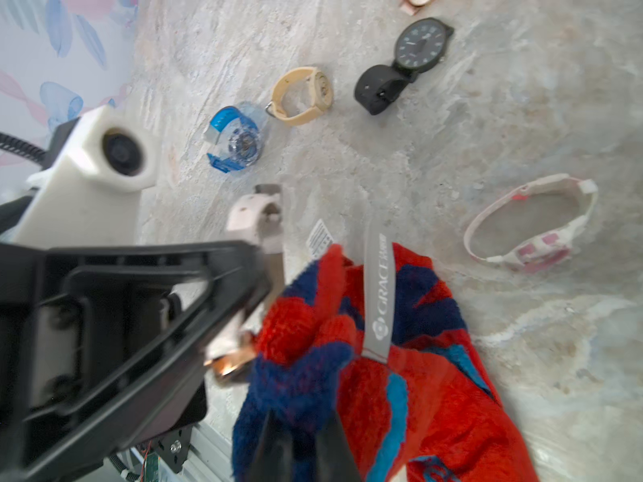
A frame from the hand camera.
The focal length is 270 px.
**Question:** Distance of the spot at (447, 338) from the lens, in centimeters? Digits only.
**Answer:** 18.0

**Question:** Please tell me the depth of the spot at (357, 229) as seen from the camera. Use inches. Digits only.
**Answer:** 9.8

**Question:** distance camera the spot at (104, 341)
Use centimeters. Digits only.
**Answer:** 8.8

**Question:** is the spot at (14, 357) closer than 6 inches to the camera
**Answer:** yes

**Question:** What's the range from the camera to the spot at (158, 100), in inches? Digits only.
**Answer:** 17.6

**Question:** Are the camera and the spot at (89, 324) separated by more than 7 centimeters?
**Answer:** yes

